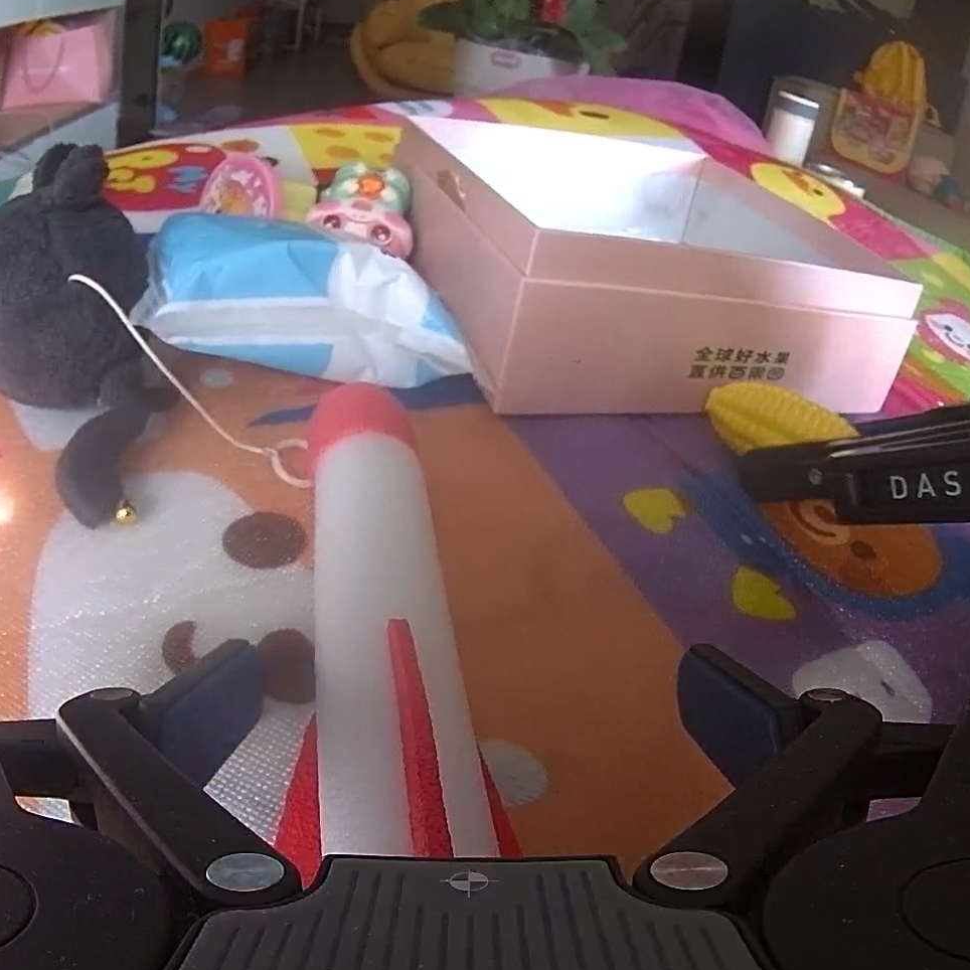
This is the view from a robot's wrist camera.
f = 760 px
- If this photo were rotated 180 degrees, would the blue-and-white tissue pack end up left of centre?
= no
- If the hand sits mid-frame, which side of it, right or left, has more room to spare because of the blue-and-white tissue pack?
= right
